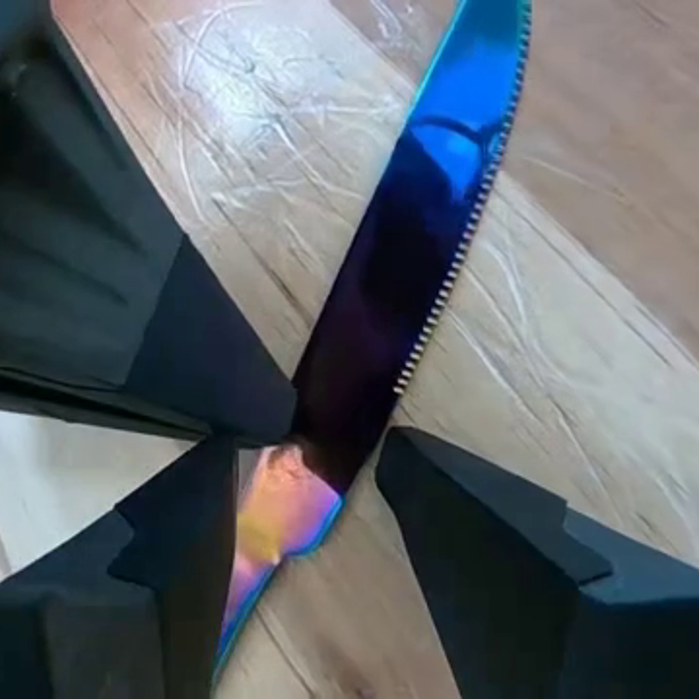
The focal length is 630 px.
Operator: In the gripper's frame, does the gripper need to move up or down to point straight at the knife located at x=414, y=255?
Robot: It's up in the gripper's frame.
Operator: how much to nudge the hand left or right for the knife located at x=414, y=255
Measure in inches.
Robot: 0.6 inches right or so.
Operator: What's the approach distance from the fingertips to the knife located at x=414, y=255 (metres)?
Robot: Close to 0.010 metres.
